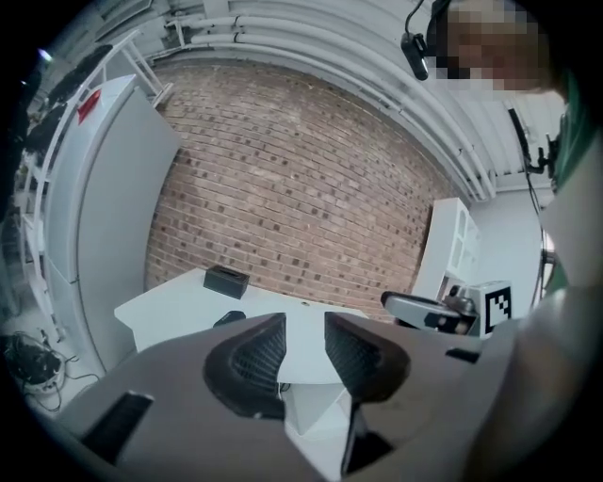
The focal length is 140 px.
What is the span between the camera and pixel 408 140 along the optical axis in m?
1.022

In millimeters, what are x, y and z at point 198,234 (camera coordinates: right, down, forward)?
(-646, -39, 767)

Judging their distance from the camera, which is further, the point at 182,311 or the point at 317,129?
the point at 317,129

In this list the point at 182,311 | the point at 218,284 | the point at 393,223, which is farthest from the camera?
the point at 393,223

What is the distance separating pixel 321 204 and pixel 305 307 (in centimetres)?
65.4

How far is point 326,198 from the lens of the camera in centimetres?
90.6

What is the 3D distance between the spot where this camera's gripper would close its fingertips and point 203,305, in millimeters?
584

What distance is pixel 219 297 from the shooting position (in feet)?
1.918

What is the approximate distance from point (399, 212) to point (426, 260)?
497 mm

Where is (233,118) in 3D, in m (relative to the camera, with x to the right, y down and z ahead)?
(-0.478, -0.855, 0.740)

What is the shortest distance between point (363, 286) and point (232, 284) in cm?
90.2

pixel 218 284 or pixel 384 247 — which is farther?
pixel 384 247

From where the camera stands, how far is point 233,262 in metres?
0.822

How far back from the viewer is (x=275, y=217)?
2.799ft

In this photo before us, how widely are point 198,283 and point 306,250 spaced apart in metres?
0.650

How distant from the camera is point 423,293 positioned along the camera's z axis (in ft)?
3.070

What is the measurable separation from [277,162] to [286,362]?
100.2 centimetres

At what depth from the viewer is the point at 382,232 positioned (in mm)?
1011

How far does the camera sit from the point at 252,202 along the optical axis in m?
0.821

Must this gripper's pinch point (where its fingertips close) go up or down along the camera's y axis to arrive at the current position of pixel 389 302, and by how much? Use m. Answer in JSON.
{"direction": "down", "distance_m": 0.033}

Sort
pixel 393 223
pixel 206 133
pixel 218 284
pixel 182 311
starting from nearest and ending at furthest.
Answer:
1. pixel 182 311
2. pixel 218 284
3. pixel 206 133
4. pixel 393 223

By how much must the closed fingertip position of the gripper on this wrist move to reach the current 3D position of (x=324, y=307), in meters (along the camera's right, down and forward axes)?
(0.140, 0.387, 0.771)

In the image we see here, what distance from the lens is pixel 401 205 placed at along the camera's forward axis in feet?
3.391

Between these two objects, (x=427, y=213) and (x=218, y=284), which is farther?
(x=427, y=213)

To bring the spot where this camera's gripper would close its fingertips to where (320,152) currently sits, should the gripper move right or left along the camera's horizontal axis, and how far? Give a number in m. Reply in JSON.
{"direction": "right", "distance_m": 0.119}

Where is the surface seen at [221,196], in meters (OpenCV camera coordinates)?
(-0.492, -0.276, 0.780)

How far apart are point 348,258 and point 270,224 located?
57.4cm
